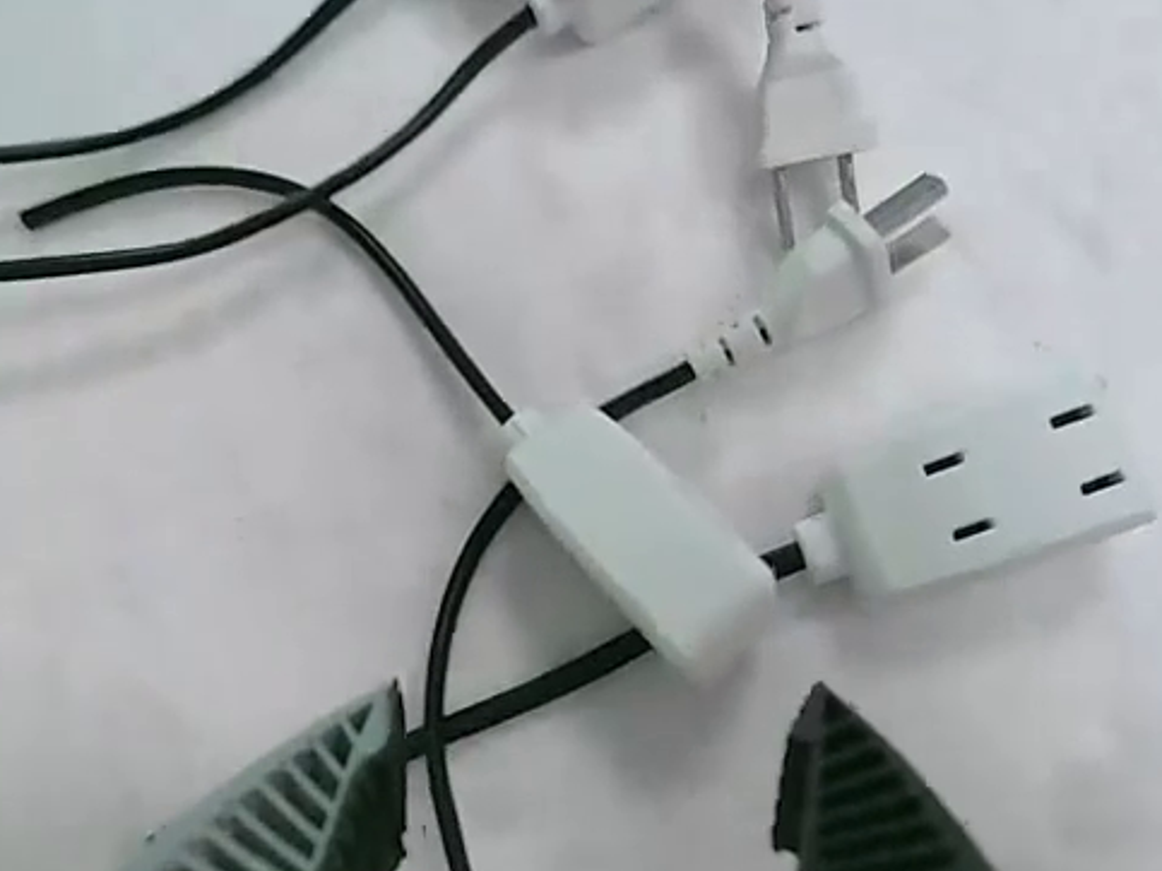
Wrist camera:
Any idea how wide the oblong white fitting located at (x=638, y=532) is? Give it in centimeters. It's about 2.3 centimeters across.
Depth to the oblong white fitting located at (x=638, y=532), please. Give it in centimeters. It's about 18.6 centimeters away.
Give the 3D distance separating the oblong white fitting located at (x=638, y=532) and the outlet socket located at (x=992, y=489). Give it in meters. It's about 0.059 meters.
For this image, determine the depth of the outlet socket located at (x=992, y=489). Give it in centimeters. Roughly 18.4 centimeters from the viewpoint.
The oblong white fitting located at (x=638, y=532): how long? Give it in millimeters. It measures roughly 54 millimeters.
